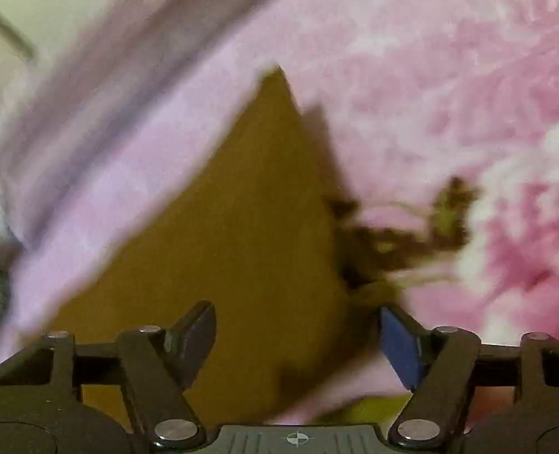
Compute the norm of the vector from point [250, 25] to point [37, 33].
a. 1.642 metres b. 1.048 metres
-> a. 1.642 metres
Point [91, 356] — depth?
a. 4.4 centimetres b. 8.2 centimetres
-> b. 8.2 centimetres
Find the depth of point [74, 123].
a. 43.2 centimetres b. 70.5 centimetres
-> b. 70.5 centimetres
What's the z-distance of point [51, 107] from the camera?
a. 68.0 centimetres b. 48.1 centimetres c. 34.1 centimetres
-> a. 68.0 centimetres
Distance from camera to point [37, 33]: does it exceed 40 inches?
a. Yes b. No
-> a. Yes
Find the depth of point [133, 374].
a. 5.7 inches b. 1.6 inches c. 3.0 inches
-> c. 3.0 inches
